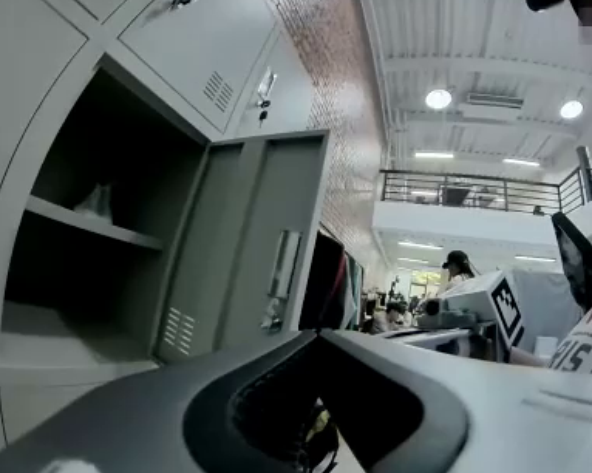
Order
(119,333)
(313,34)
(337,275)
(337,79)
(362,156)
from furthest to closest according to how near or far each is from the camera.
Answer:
(362,156), (337,79), (313,34), (337,275), (119,333)

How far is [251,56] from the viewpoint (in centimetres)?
47.0

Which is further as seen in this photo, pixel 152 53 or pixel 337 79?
pixel 337 79

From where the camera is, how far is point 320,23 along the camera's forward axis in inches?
62.29

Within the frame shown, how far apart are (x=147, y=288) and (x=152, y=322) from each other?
0.217 ft

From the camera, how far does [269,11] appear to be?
1.580 feet

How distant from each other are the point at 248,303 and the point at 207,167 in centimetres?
26.7

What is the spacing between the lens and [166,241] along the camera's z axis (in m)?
0.417

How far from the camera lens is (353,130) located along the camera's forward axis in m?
2.804

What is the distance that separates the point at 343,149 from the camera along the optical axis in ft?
8.353

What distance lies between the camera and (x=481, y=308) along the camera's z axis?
0.181 metres

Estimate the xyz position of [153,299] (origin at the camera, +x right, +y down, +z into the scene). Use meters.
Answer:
(-0.268, 0.120, 0.402)

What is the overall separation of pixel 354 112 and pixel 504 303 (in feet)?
10.287

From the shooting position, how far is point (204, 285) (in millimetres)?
357

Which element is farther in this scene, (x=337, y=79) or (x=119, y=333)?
(x=337, y=79)

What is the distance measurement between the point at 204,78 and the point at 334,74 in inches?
85.92

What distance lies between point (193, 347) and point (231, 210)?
0.742 ft

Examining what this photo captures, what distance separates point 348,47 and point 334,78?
2.486ft

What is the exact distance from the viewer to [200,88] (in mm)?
376

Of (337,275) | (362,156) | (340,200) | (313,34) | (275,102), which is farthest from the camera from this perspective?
(362,156)

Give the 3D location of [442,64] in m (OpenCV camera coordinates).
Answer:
(2.707, -3.212, 3.224)

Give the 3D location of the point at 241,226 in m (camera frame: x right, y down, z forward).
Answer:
(-0.080, -0.015, 0.342)

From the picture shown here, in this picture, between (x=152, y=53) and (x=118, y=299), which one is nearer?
(x=152, y=53)
